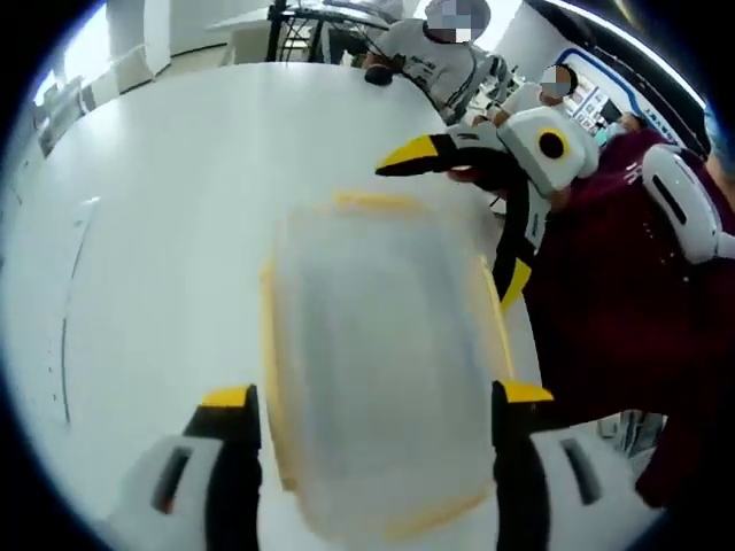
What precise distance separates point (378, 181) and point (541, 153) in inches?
7.42

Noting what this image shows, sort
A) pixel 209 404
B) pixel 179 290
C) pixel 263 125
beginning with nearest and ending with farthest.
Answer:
pixel 209 404 → pixel 179 290 → pixel 263 125

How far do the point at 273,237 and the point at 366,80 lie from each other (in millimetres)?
437

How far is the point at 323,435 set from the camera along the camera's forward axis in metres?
0.154

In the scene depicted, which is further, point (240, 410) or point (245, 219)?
point (245, 219)

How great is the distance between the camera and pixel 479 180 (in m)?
0.193

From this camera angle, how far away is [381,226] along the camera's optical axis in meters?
0.249

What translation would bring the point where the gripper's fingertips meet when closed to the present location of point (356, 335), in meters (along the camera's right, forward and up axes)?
(-0.011, 0.071, 0.000)

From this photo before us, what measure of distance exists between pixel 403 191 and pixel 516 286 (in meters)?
0.180

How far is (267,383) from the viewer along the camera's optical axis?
158 millimetres

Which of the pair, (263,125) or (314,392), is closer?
(314,392)

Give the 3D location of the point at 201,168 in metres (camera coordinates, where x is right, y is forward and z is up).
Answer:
(-0.192, 0.203, 0.119)

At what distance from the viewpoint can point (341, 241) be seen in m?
0.227

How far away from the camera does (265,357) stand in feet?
0.544

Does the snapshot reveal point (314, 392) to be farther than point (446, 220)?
No

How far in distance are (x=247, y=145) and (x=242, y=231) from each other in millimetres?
127

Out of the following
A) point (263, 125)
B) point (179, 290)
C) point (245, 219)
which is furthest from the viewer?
point (263, 125)

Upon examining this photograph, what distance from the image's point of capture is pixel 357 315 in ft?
0.666

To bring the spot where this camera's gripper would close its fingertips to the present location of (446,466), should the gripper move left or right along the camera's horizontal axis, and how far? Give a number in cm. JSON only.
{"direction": "right", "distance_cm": 7.3}

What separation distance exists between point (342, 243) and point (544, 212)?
0.625 feet

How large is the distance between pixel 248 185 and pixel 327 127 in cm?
14.9

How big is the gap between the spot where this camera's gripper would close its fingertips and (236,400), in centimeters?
7.1

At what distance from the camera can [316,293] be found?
7.83 inches

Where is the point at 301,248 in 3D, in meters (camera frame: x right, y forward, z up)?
(-0.064, 0.211, 0.023)

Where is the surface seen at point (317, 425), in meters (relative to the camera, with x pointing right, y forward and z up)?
(-0.042, 0.156, -0.116)

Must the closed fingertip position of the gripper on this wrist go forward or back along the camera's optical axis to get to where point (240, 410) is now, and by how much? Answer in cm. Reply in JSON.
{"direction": "back", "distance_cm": 5.1}

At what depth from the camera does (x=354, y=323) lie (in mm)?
199
